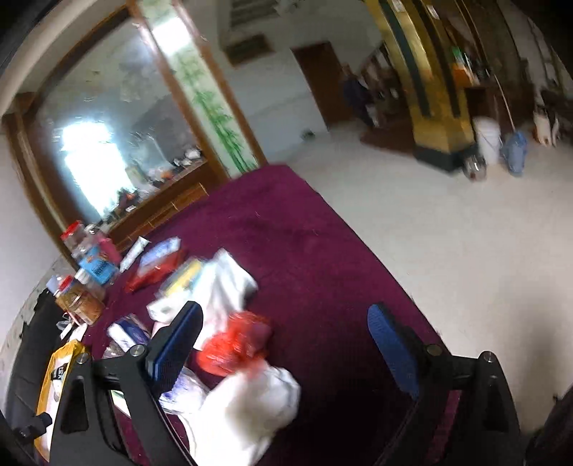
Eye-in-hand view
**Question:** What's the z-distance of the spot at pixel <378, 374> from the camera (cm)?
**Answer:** about 12.2 centimetres

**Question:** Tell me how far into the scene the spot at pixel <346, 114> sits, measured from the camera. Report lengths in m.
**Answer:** about 4.116 metres

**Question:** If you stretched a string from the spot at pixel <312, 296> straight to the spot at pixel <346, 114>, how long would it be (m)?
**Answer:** about 4.993 metres

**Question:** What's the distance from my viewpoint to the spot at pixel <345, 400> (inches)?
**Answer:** about 4.6 inches

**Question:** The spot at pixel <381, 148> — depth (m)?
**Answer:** about 2.303 metres

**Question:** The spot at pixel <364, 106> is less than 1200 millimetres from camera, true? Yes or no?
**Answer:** no

